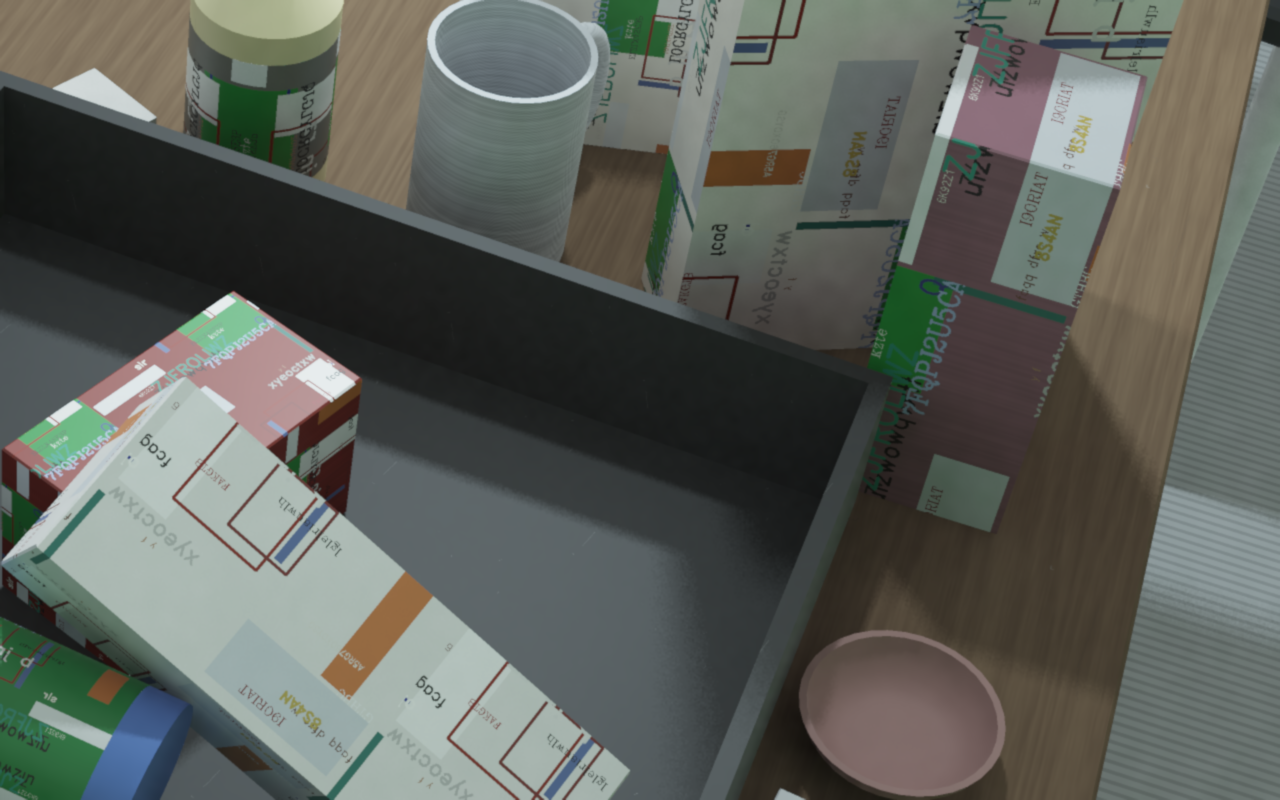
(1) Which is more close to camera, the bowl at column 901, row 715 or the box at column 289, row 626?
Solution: the box
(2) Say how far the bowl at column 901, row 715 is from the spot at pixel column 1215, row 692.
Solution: about 1069 mm
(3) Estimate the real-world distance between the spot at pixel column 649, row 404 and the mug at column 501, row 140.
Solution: about 128 mm
